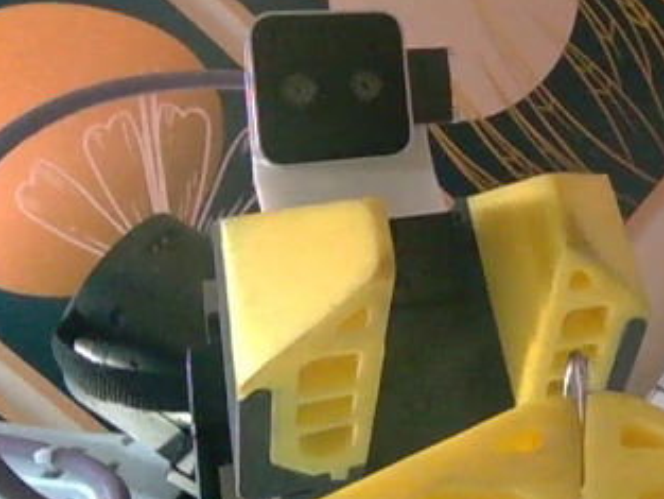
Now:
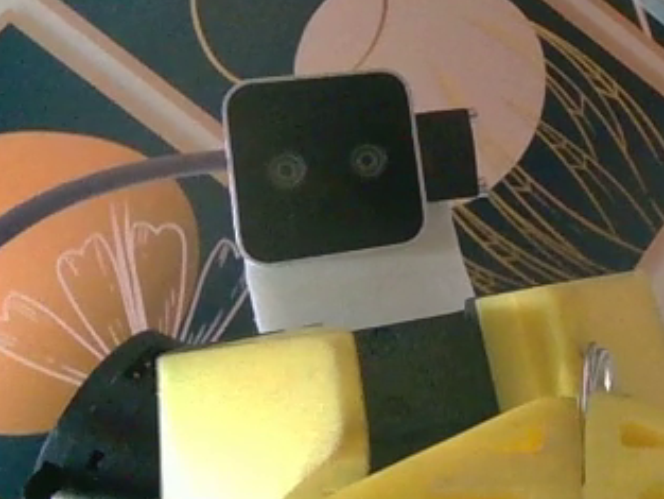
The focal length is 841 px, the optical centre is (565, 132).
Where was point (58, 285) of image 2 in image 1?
[84, 157]
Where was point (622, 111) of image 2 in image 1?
[651, 41]
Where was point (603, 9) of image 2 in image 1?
out of view
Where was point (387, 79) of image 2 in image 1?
moved
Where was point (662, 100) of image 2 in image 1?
out of view
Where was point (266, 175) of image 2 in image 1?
moved
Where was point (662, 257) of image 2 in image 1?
out of view
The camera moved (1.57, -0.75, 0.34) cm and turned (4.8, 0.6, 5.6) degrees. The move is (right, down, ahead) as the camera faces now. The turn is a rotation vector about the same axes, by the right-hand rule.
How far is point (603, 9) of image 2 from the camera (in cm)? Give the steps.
Same point in image 1: out of view, so can't triangulate
Estimated depth: about 91.3 cm
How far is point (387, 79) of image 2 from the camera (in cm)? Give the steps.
Same point in image 1: it moved, so can't triangulate
Estimated depth: about 19.9 cm
